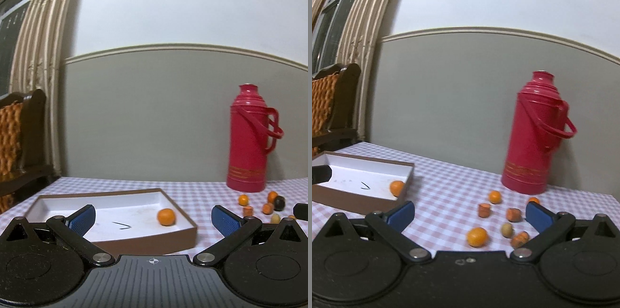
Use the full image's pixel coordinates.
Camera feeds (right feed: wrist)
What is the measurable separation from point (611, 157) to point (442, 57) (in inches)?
31.22

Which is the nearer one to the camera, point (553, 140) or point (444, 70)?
point (553, 140)

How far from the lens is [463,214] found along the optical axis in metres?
0.36

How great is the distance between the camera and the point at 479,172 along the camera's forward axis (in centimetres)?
62.6

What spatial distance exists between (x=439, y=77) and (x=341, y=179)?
1.711 feet

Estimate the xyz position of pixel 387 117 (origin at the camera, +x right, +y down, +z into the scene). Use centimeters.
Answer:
(-37.5, -17.5, 77.8)

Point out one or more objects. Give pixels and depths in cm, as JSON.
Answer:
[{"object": "checked tablecloth", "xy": [446, 185], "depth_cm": 48.9}, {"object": "shallow brown box", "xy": [356, 201], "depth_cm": 28.1}, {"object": "red thermos", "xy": [537, 135], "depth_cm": 45.3}]

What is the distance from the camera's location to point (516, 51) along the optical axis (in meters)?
0.56

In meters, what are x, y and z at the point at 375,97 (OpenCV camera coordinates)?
(-0.462, -0.291, 0.782)

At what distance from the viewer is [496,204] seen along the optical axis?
0.42m

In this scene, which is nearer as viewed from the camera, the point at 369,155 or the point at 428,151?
the point at 369,155

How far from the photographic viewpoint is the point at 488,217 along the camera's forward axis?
14.15 inches

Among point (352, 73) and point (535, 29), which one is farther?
point (352, 73)

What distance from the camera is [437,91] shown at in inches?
26.86

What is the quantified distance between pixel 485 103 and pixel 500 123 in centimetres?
9.3

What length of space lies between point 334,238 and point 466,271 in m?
0.06

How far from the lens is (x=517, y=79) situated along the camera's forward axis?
58.3 centimetres

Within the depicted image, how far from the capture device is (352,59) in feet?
2.27
